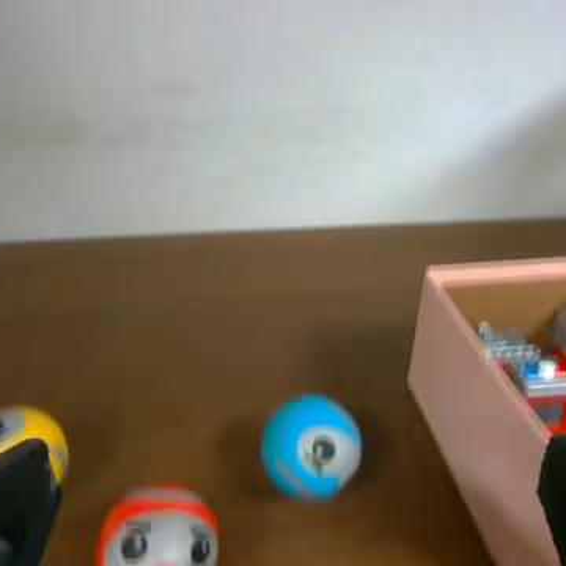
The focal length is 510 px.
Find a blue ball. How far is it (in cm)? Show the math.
Position in the image: (310, 447)
Edges: (275, 482), (347, 411)
Size in the image = √((347 - 275)² + (482 - 411)²) = 101 px
Real size ≈ 5.7 cm
Depth = focal length · real size / size in the image = 510 · 5.7 / 101 = 28.8 cm
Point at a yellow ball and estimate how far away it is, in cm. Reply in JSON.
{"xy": [13, 425], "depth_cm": 28.1}
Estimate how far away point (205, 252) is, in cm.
58.1
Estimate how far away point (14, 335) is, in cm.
44.5
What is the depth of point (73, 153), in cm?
55.7
